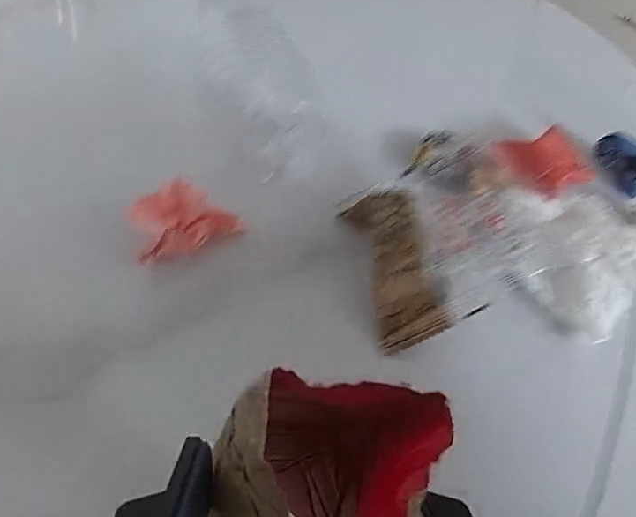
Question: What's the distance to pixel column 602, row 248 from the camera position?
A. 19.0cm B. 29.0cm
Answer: B.

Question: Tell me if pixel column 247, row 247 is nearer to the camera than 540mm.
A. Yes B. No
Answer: A.

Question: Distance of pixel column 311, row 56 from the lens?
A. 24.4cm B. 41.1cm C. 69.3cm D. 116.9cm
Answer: B.

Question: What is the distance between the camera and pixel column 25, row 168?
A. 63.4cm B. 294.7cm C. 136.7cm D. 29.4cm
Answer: D.

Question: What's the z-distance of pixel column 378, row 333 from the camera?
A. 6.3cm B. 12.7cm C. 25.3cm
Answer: C.

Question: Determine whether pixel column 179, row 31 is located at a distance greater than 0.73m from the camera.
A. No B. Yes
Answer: A.

